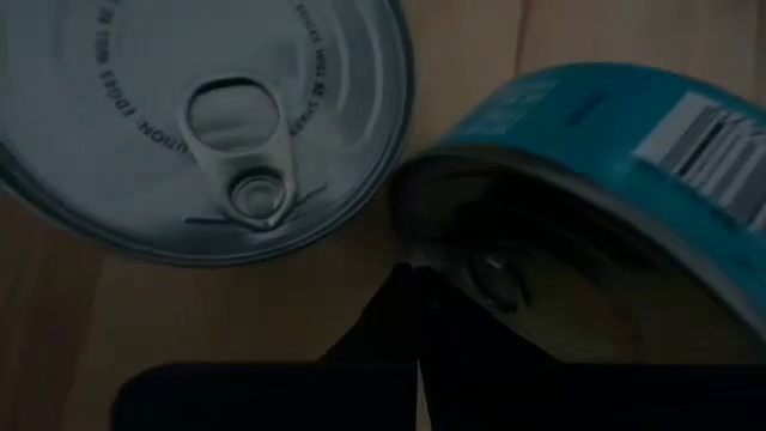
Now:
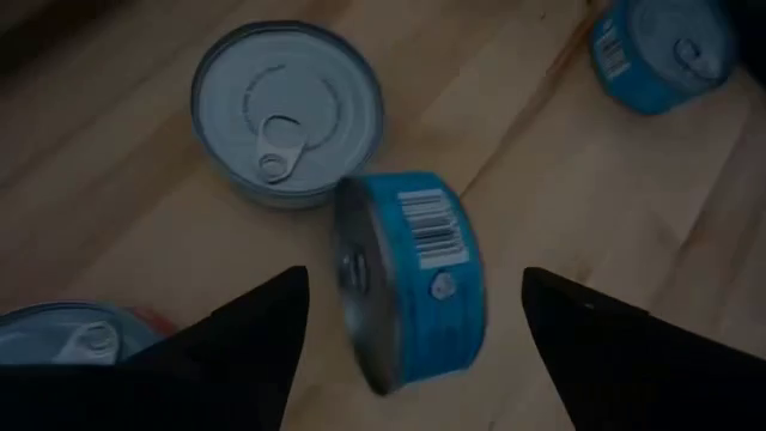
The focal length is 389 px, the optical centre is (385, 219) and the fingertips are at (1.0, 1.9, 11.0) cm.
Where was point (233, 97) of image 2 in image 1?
[83, 96]
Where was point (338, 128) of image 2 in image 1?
[326, 60]
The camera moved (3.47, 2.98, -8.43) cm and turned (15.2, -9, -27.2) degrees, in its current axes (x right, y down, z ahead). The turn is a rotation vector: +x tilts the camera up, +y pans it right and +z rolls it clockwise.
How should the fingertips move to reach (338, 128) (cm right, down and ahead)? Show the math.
Same point in image 1: (326, 60)
Lens distortion: small
Corrected for the turn = (326, 60) rotated by (-15.2, 9, 27.2) degrees = (438, 173)
Shift in x = 438 - 338 = 100 px
Pixels from centre = 438 - 385 = 53 px
Depth = (focal length · move right - pixels from centre · move ahead) / shift = (389 · 3.47 - 53 · (-8.43)) / 100 = (1349.83 - (-446.79)) / 100 = 1796.62 / 100 = 18.0 cm
Right of the camera = (x - centre x) · depth / focal length = (338 - 385) · 18.0 / 389 = -2.2 cm
Down from the camera = (y - centre y) · depth / focal length = (128 - 219) · 18.0 / 389 = -4.2 cm
Offset = (right, down, depth) - fingertips = (-2.2, -4.2, 18.0) - (1.0, 1.9, 11.0) = (-3.2, -6.1, 7.0) cm
Is that point where the fingertips would close? no
